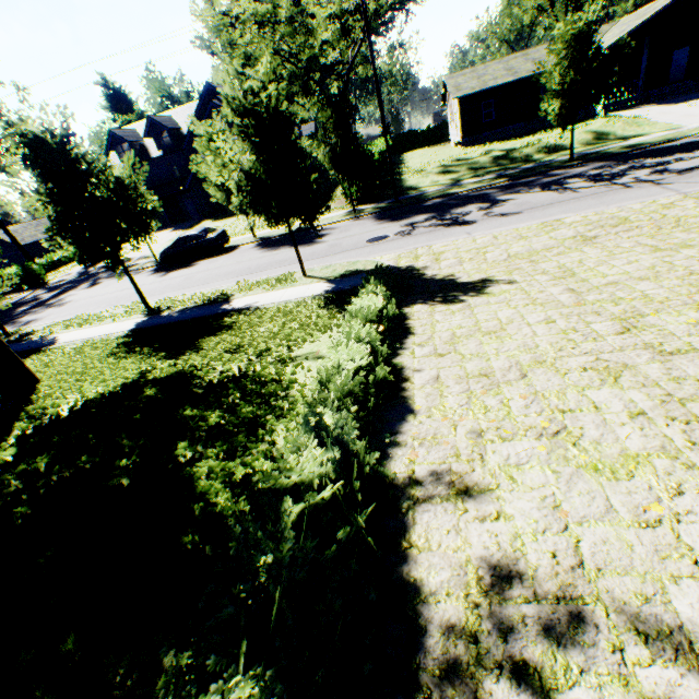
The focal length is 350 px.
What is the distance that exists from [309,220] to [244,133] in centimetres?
315

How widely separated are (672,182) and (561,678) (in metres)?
15.6

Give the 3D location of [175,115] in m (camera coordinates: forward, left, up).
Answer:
(39.62, 19.75, 26.56)

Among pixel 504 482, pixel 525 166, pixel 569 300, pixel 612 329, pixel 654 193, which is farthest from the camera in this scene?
pixel 525 166

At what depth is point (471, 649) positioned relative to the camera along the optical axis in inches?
85.3

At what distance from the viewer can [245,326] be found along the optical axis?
31.8 feet

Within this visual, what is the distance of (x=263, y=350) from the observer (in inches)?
286

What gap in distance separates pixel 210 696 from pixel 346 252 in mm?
14107

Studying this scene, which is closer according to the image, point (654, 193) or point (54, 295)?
point (654, 193)

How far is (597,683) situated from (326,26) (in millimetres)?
27488

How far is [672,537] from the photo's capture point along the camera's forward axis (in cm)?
246

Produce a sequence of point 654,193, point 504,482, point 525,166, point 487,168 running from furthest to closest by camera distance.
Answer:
point 487,168
point 525,166
point 654,193
point 504,482

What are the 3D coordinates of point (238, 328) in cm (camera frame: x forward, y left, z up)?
(971, 308, 59)

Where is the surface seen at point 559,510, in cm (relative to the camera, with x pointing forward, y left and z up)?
(284, -171, -131)

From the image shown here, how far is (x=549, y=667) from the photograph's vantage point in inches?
79.0

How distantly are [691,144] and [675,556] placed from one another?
21605 millimetres

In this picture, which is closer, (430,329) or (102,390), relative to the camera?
(430,329)

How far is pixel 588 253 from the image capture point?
852 centimetres

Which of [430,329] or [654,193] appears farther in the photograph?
[654,193]

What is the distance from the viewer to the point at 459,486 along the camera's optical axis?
328 cm

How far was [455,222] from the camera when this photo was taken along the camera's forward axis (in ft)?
47.2

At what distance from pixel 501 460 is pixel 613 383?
1822 mm

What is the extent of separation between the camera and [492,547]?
2697mm
